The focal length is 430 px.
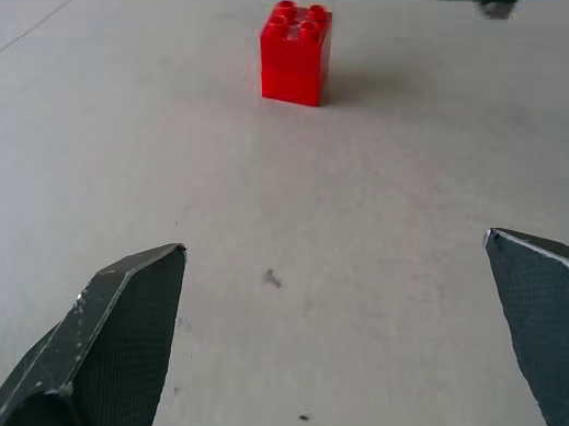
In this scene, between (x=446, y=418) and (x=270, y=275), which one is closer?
(x=446, y=418)

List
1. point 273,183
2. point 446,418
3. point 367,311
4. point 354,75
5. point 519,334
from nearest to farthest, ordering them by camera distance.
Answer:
point 519,334 < point 446,418 < point 367,311 < point 273,183 < point 354,75

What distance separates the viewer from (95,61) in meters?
0.268

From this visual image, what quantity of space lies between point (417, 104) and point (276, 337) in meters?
0.155

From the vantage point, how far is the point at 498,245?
95 mm

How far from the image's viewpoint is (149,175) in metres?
0.210

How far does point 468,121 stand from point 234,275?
152 millimetres

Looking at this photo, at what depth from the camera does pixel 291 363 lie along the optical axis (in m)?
0.154

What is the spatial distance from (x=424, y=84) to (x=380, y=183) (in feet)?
0.273

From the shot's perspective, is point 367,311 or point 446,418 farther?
point 367,311

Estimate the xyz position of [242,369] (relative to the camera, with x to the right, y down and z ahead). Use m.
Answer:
(-0.015, 0.056, 0.152)

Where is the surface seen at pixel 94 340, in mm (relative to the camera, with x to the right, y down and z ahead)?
(-28, 19, 63)

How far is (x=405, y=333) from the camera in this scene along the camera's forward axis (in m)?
0.159

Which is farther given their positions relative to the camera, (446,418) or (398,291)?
(398,291)

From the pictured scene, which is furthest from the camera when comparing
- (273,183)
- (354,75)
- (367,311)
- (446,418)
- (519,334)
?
(354,75)

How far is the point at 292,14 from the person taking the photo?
0.228 m

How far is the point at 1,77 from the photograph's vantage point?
0.260 m

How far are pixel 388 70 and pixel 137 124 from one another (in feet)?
0.483

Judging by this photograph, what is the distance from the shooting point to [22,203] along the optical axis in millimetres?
200

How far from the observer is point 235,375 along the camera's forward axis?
151mm

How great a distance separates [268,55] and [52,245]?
0.456 ft

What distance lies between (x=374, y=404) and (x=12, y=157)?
0.205 metres

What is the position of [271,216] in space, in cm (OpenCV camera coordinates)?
(-0.6, 0.2, 19.5)
